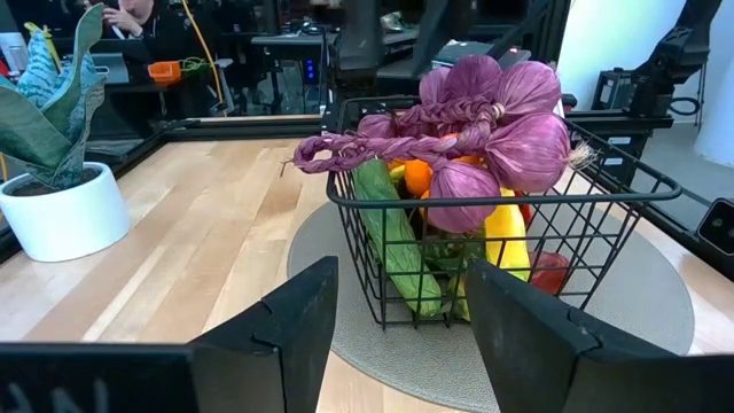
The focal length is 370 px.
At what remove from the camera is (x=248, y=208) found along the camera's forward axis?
1.564 feet

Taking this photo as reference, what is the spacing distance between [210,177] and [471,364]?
1.531 ft

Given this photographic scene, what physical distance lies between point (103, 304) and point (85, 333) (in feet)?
0.111

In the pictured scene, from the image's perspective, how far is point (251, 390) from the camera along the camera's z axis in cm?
4.7

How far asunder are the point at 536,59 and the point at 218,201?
602 mm

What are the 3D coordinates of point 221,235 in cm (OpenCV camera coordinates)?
(-16.8, 2.9, 41.9)

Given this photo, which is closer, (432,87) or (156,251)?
(432,87)

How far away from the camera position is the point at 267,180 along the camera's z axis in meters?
0.553

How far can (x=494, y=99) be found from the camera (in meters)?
0.227

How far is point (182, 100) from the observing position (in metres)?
2.070

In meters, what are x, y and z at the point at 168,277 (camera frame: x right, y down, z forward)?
(-0.195, 0.065, 0.356)

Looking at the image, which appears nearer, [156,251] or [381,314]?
[381,314]

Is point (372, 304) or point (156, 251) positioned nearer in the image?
point (372, 304)

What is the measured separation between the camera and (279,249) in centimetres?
39.3

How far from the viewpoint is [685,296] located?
0.323m

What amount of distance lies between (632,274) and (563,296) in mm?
96

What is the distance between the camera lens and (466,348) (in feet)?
0.915

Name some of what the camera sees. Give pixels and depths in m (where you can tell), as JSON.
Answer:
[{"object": "long purple lumpy string", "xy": [492, 126]}, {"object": "basket", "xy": [459, 241], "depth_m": 0.246}]
